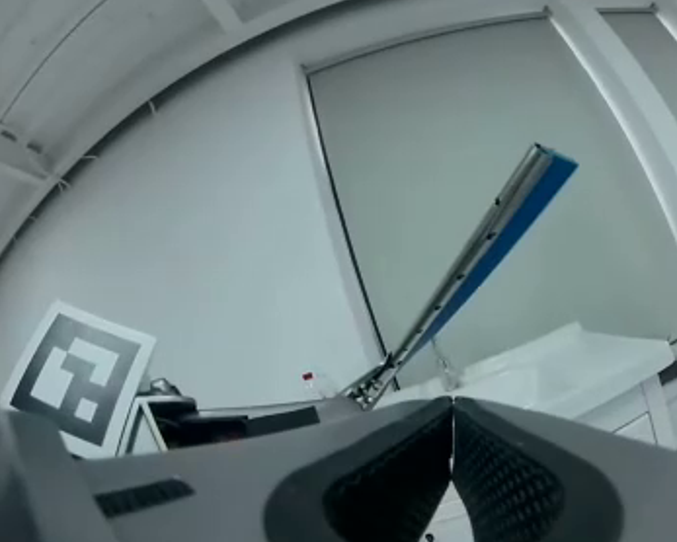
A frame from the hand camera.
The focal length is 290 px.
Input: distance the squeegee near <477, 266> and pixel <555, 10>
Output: Somewhere around 2202 mm.
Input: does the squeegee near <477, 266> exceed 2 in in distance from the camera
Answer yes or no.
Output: yes
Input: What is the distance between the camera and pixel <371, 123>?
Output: Pixel <371, 123> sits about 1417 mm away.
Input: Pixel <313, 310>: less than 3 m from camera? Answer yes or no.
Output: yes
